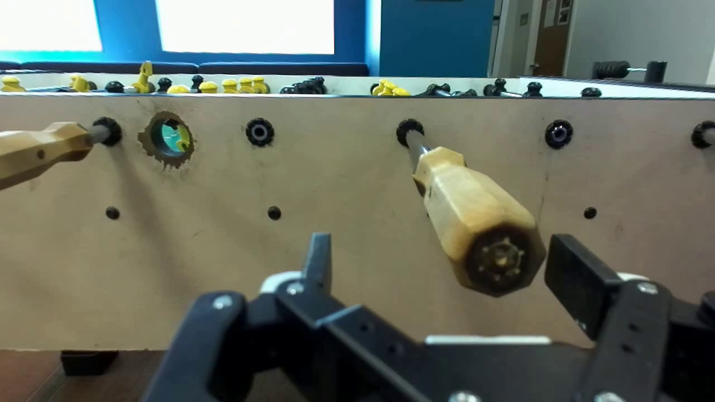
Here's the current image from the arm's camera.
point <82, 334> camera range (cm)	45
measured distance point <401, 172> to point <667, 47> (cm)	269
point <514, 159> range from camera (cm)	41
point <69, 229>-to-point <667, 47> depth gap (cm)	190
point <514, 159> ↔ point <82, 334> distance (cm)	50
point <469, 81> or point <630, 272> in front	point <630, 272>
